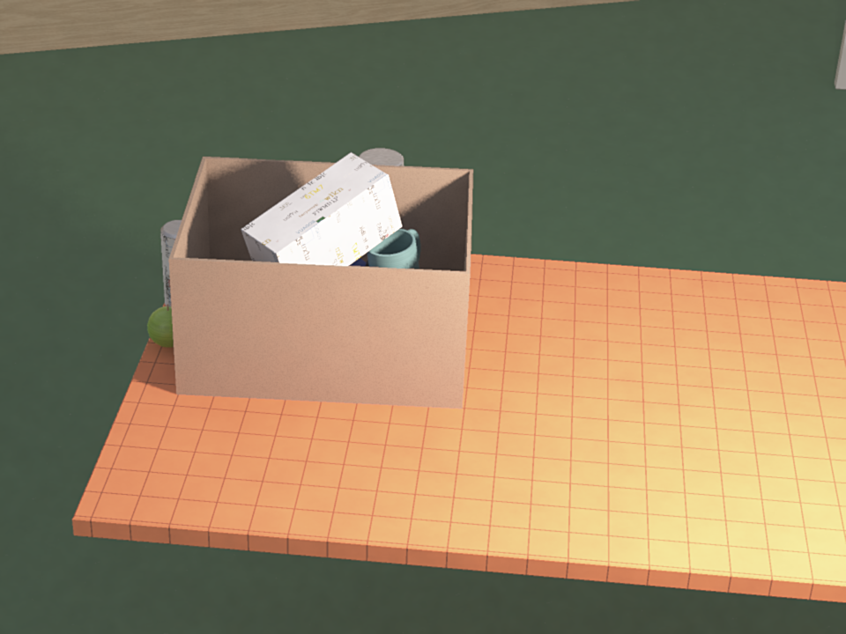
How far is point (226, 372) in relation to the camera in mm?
2279

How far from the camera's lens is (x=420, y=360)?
7.401 feet

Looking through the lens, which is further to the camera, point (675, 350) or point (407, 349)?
point (675, 350)

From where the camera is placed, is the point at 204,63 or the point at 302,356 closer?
the point at 302,356

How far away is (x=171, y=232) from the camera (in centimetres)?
241.8

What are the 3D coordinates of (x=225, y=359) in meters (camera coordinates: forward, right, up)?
(2.268, -0.272, -0.059)

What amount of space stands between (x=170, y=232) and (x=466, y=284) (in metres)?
0.493

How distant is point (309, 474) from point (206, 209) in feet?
1.666

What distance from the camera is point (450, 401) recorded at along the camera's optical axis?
2.290m

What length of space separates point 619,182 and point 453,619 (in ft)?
5.856

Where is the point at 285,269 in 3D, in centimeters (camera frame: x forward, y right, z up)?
(218.6, -18.2, 6.4)

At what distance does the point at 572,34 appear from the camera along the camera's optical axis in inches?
208.54

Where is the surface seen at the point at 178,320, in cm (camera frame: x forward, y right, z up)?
(223.6, -33.2, -0.5)

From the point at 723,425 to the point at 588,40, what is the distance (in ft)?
10.360

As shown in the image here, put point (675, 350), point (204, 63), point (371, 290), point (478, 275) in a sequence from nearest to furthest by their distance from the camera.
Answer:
point (371, 290), point (675, 350), point (478, 275), point (204, 63)

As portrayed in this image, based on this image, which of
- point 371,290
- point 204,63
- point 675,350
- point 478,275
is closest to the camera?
point 371,290

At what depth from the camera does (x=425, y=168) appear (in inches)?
95.62

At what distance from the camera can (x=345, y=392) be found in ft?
7.511

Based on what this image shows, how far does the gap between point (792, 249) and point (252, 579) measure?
5.904 ft

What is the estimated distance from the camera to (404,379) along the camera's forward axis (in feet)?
7.459

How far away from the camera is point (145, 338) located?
372.6 centimetres

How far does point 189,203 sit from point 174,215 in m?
1.924

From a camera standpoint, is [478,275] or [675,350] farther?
[478,275]
